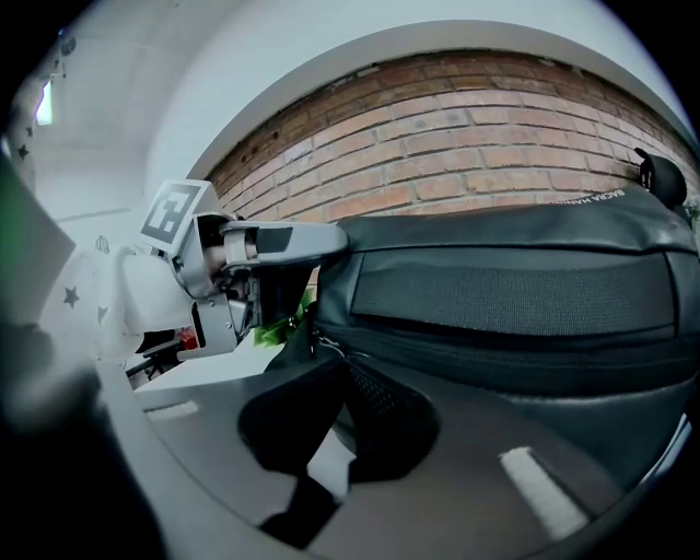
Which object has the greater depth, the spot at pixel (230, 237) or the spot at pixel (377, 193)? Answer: the spot at pixel (377, 193)
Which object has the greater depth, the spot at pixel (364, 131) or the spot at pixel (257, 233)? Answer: the spot at pixel (364, 131)
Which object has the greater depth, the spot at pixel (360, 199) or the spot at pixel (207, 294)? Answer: the spot at pixel (360, 199)
